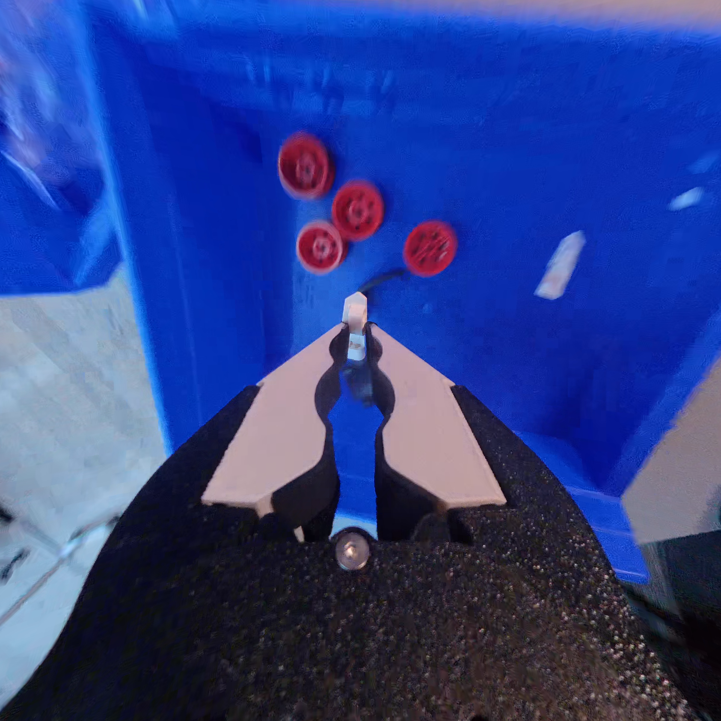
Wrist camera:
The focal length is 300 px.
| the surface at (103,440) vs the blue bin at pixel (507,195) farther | the surface at (103,440) |
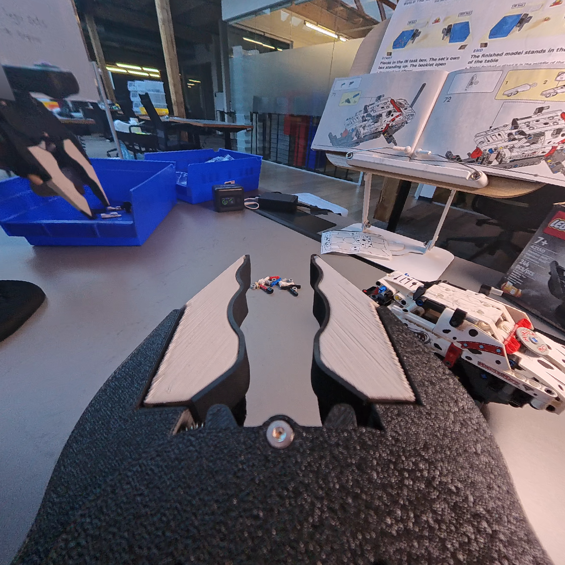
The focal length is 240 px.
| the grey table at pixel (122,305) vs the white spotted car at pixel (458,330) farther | the grey table |
